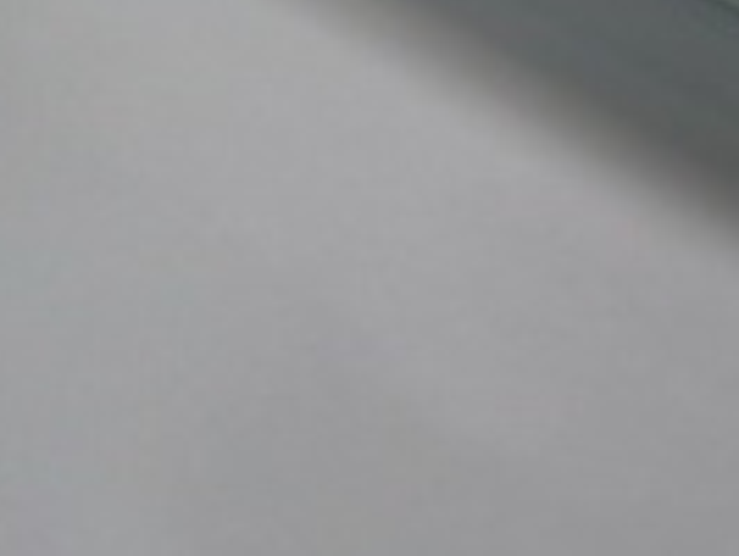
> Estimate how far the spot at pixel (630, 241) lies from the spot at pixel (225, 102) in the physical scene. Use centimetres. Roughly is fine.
9cm
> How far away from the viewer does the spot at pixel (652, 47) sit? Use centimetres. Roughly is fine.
24cm
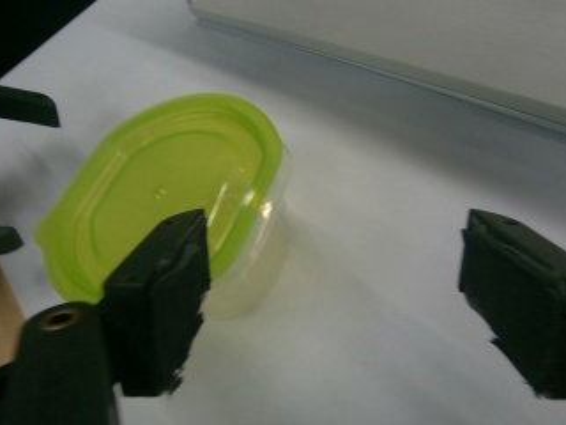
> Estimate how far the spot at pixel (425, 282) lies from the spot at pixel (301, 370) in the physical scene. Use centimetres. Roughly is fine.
6cm
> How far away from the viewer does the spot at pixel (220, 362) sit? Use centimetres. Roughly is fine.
18cm
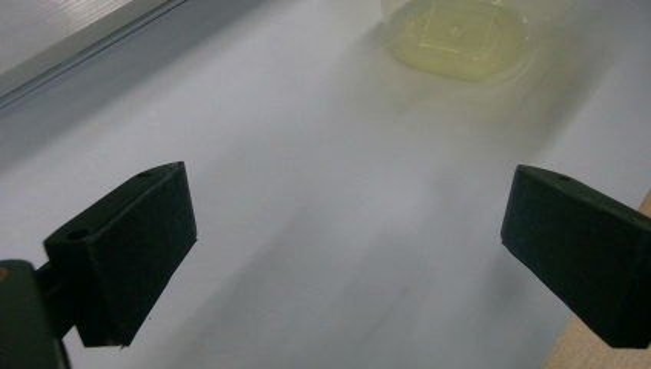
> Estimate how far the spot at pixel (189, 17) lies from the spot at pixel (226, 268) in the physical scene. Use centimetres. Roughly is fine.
16cm
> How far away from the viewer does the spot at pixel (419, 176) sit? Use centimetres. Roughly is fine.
14cm
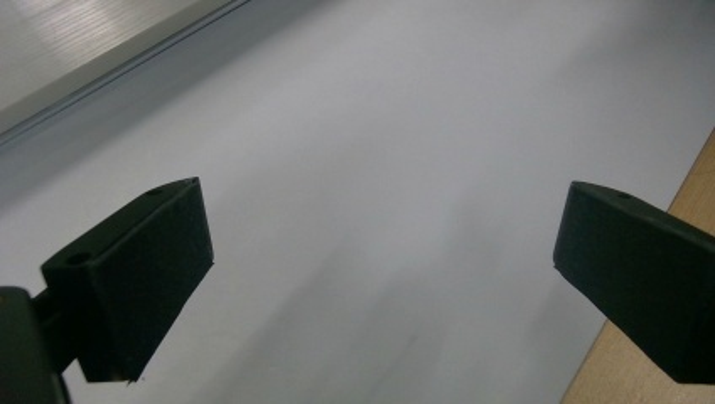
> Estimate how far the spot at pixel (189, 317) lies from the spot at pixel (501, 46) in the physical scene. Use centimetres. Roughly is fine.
20cm
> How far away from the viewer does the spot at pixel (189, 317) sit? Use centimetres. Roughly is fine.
13cm
